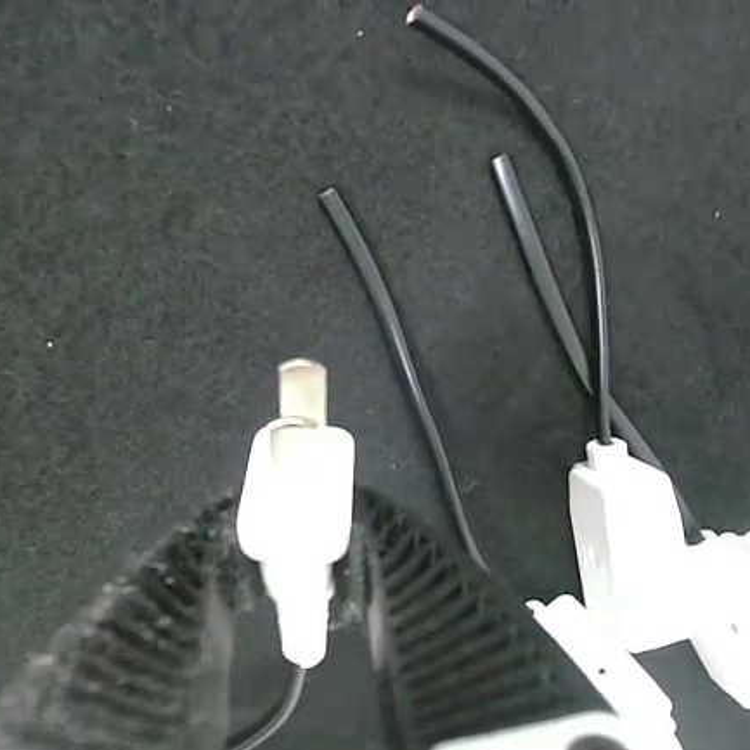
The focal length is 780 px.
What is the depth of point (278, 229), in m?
0.189
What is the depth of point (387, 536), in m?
0.124
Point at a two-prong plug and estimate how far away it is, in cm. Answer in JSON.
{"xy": [295, 482], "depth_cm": 12.3}
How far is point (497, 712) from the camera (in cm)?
8.7
